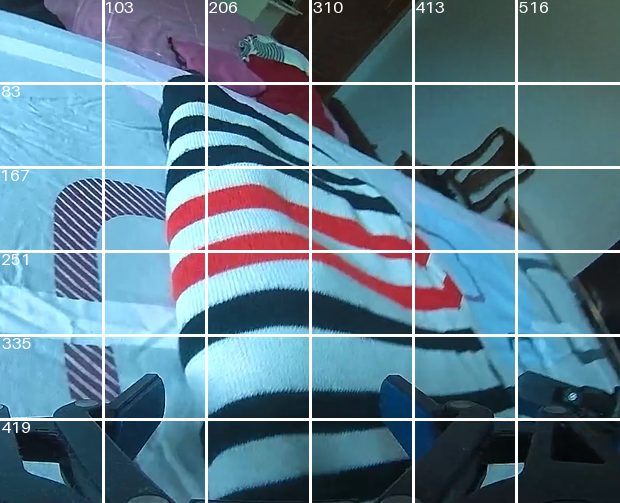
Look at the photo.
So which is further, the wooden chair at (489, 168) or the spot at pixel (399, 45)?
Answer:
The spot at pixel (399, 45)
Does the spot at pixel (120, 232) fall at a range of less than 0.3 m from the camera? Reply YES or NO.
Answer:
YES
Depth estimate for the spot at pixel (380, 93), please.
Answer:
Roughly 3.34 m
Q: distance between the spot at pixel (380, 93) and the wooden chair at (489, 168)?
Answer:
Roughly 1.26 m
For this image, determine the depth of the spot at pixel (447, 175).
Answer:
Roughly 2.67 m
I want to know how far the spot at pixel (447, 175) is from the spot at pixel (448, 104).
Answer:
Roughly 0.58 m
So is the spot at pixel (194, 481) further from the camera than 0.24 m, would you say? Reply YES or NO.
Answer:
NO
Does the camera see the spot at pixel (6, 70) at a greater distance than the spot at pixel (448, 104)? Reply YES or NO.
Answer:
NO
